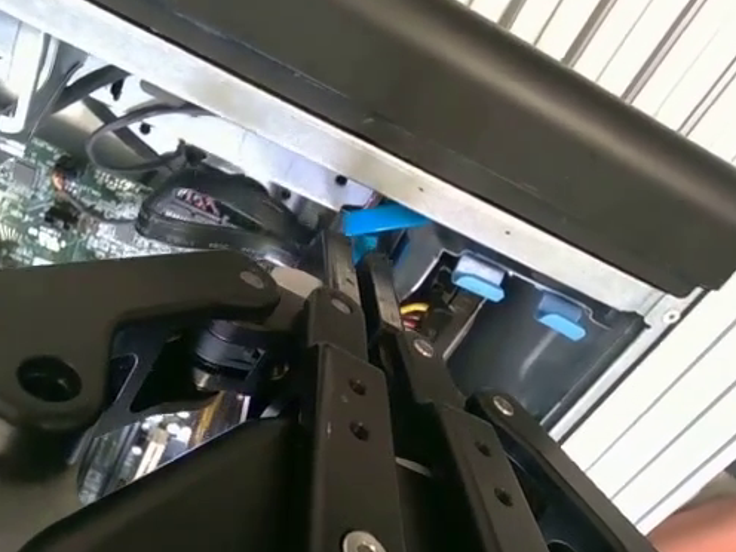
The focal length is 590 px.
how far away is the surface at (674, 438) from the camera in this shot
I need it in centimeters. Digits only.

45.3

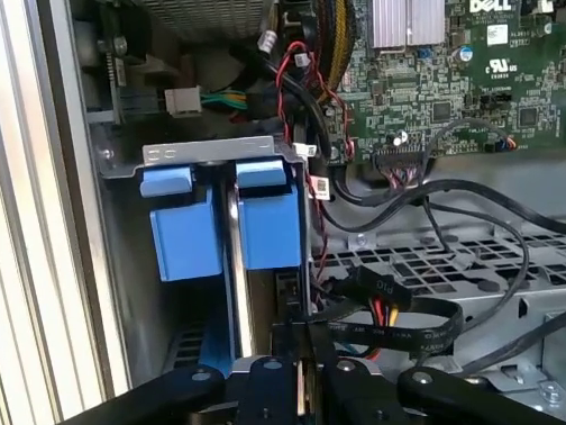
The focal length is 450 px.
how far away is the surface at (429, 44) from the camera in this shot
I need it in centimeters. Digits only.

27.6

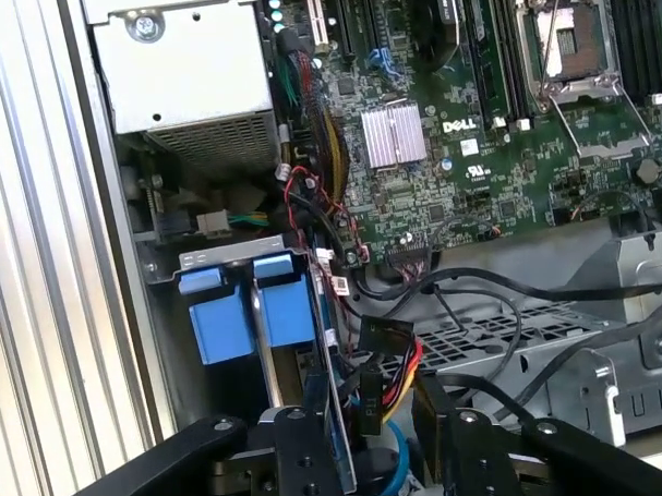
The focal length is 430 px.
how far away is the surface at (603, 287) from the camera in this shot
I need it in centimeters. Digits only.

27.8

